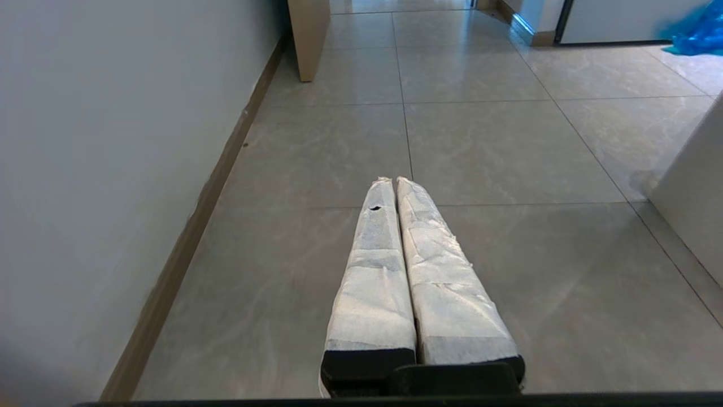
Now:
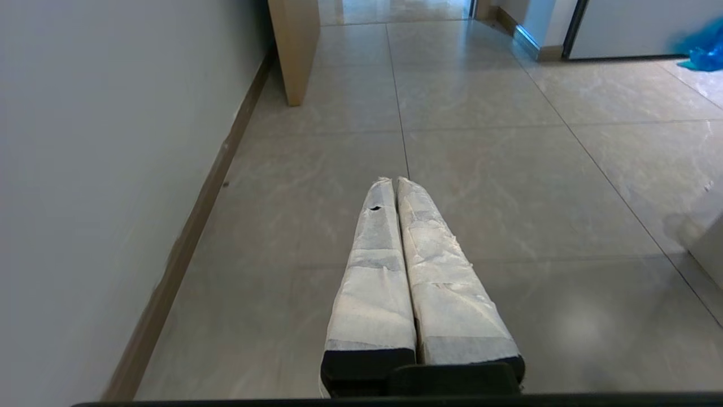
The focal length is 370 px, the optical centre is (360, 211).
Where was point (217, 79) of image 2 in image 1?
[239, 52]
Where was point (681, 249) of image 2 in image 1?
[643, 198]
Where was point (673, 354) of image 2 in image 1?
[624, 274]
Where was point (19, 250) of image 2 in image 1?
[101, 155]
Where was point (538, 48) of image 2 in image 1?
[532, 34]
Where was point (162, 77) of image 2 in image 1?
[197, 42]
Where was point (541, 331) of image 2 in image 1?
[515, 257]
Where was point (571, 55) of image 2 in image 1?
[563, 40]
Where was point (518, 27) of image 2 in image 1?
[515, 15]
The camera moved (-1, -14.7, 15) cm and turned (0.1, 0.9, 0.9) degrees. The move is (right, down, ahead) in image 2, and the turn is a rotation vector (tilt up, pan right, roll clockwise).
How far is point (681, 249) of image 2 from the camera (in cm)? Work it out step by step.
Match in image 1: (643, 198)
Lens distortion: small
Corrected for the turn = (643, 198) rotated by (-0.1, -0.9, -0.9) degrees = (634, 194)
Parallax in y = 194 - 249 = -55 px
Pixels from centre = 194 - 211 = -17 px
Depth = (focal length × move down - pixels from centre × move ahead) / parallax = (370 × (-14.7) - (-17) × 15) / (-55) = (-5439 - (-255)) / (-55) = -5184 / (-55) = 94.3 cm
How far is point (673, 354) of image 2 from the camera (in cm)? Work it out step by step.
Match in image 1: (624, 274)
Lens distortion: small
Corrected for the turn = (624, 274) rotated by (-0.1, -0.9, -0.9) degrees = (616, 270)
Parallax in y = 270 - 354 = -84 px
Pixels from centre = 270 - 211 = 59 px
Depth = (focal length × move down - pixels from centre × move ahead) / parallax = (370 × (-14.7) - 59 × 15) / (-84) = (-5439 - 885) / (-84) = -6324 / (-84) = 75.3 cm
